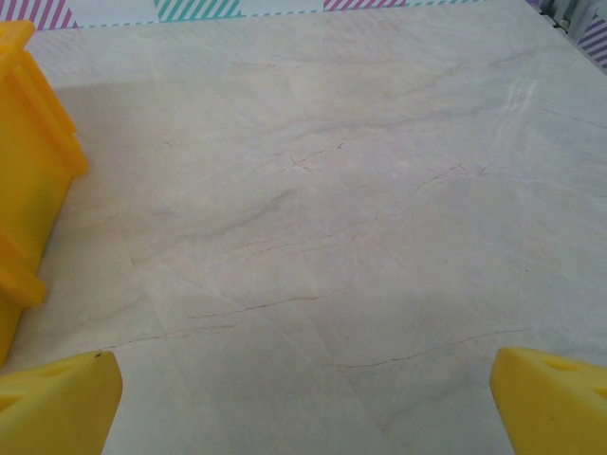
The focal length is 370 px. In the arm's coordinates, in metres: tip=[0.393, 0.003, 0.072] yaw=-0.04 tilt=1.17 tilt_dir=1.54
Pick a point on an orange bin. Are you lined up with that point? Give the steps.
Orange bin: at (41, 151)
Where the gripper would land if lowered straight down: (309, 427)
Gap right in the picture ≈ -0.141 m
Gap up in the picture ≈ 0.125 m
Picture right, in the arm's axes = (cos(yaw), sin(yaw)) = (cos(-0.04), sin(-0.04)) = (0.999, -0.040)
Picture up, in the arm's axes = (-sin(yaw), cos(yaw)) = (0.040, 0.999)
Move = gap right × picture right + gap up × picture up = -0.141 × (0.999, -0.040) + 0.125 × (0.040, 0.999) = (-0.136, 0.131) m
Goal = tip + move = (0.393, 0.003) + (-0.136, 0.131) = (0.257, 0.134) m
Distance to move = √((-0.136)² + 0.131²) = 0.189 m
Lined up (within 0.02 m)? 0.189 ≥ 0.02, so no
